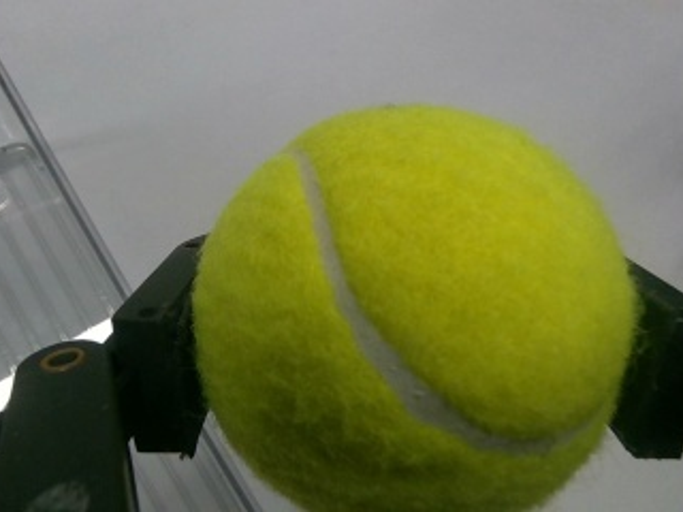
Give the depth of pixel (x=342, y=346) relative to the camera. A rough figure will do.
5 centimetres

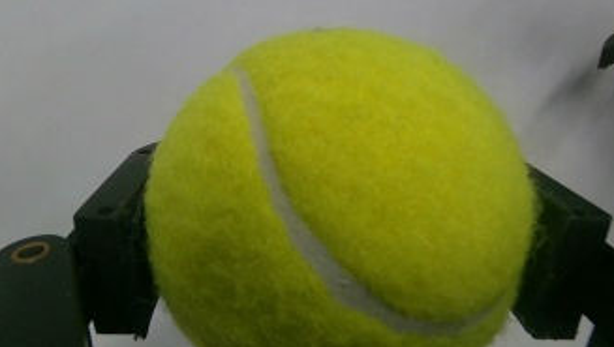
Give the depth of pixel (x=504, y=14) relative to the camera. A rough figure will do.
33 centimetres

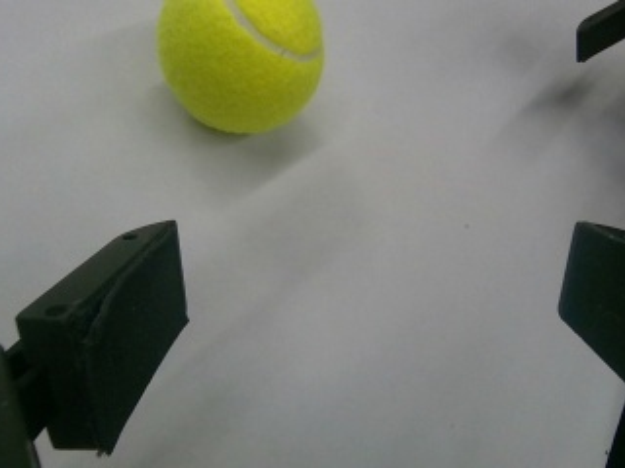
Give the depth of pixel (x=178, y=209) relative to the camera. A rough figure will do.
17 centimetres

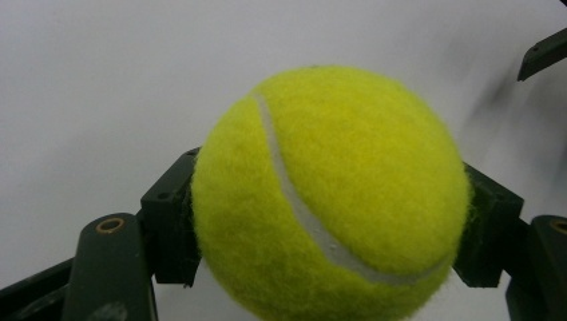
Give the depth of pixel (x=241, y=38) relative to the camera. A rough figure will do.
19 centimetres

